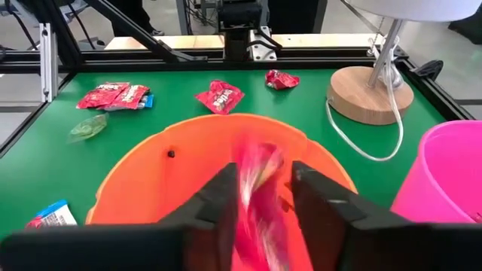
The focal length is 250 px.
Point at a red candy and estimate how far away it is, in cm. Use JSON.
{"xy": [223, 96], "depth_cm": 43.7}
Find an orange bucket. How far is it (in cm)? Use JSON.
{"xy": [153, 181], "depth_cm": 21.2}
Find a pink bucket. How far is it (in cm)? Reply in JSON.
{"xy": [439, 196], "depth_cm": 18.9}
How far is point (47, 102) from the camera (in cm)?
46.4
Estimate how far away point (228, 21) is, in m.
0.466
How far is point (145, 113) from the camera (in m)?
0.435
